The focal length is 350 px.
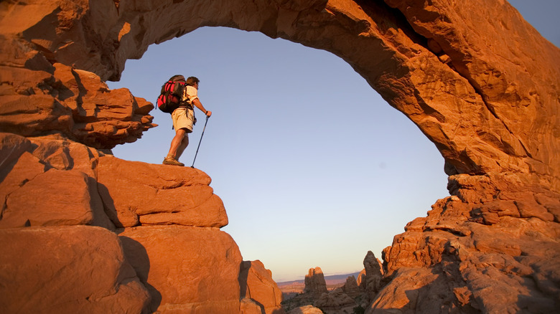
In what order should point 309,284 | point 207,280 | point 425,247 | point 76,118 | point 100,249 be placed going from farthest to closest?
point 309,284
point 425,247
point 76,118
point 207,280
point 100,249

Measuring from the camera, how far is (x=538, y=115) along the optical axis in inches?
405

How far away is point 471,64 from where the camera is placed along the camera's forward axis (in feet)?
32.2

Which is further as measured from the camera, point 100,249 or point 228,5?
point 228,5

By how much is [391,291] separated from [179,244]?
205 inches

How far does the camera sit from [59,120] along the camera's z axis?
4.84 m

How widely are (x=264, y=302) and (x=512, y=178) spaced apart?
7835 mm

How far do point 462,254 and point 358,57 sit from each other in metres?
6.16

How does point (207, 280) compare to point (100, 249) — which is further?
point (207, 280)

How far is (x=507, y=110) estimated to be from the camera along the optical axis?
33.3ft

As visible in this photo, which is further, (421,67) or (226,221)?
(421,67)

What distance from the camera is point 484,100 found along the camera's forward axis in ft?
33.8

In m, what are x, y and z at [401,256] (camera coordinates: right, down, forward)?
(3.16, 2.58, 8.97)

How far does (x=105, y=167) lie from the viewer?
489 centimetres

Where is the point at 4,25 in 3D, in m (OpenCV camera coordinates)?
(-3.60, -1.72, 4.51)

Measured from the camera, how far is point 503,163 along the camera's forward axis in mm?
9875

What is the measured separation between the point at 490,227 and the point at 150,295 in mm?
7798

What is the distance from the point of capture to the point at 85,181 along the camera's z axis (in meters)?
4.11

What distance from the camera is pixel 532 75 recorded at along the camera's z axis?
411 inches

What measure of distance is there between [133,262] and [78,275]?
1044mm

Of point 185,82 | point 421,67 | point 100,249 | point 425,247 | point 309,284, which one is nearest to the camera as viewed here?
point 100,249

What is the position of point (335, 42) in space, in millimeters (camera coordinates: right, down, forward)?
(1649, -3394, 10234)

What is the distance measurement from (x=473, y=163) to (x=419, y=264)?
364 cm
